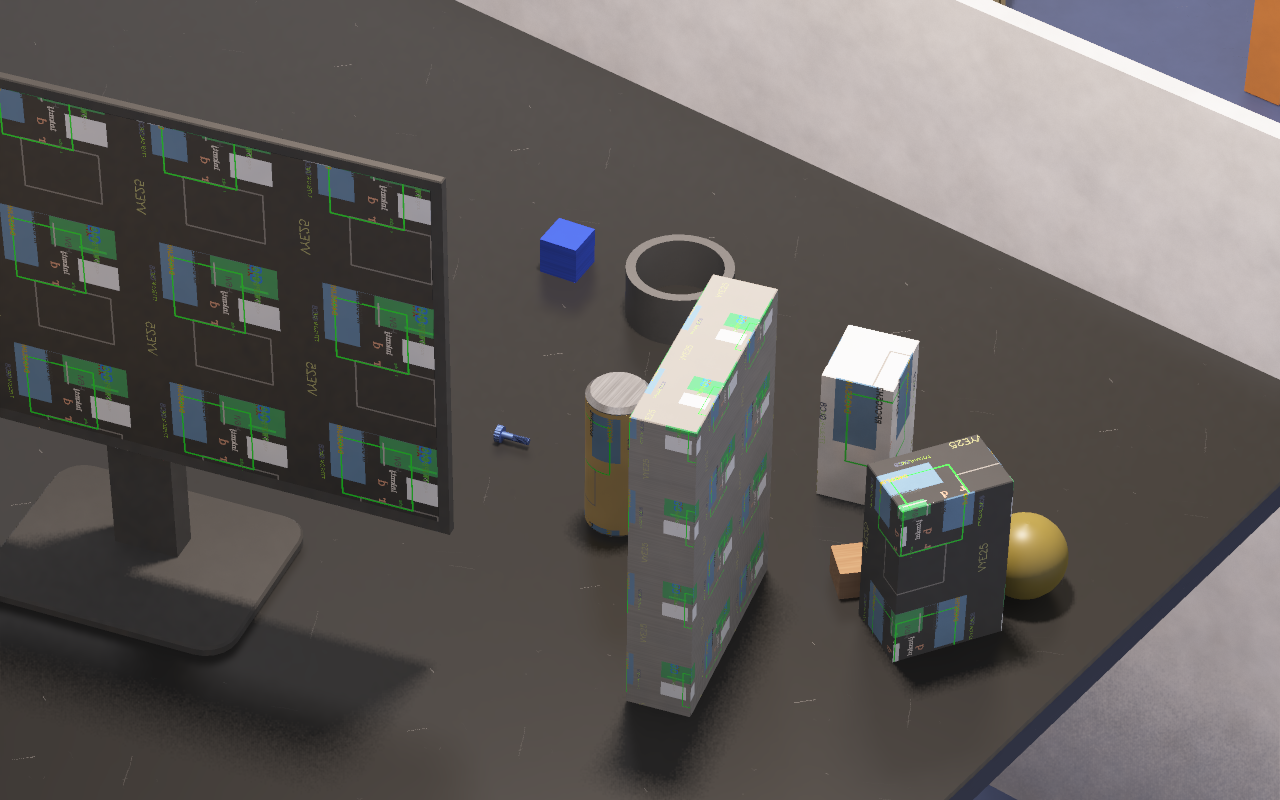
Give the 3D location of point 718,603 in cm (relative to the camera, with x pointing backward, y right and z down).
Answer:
(-328.6, 6.0, 15.6)

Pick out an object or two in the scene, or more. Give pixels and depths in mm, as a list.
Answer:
- bolt (503, 434): 3531 mm
- box (700, 493): 3155 mm

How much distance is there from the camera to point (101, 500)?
3.460m

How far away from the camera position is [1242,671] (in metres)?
4.015

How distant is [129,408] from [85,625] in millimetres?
181

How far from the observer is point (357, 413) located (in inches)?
126.93

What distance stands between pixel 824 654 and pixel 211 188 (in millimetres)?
611

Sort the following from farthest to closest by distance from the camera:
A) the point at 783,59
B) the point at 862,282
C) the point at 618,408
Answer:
1. the point at 783,59
2. the point at 862,282
3. the point at 618,408

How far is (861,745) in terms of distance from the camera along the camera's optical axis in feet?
10.699

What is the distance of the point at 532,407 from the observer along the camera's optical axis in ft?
11.725

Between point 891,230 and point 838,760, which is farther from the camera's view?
point 891,230

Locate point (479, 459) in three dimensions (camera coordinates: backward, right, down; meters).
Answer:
(-3.520, -0.132, 0.049)

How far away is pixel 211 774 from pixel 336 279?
0.392 m

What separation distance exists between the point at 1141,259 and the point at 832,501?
49.8 cm

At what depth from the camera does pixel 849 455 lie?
3453 millimetres

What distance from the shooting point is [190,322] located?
3.231 metres

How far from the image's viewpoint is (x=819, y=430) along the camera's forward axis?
3448mm

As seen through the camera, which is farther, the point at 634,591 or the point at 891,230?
the point at 891,230
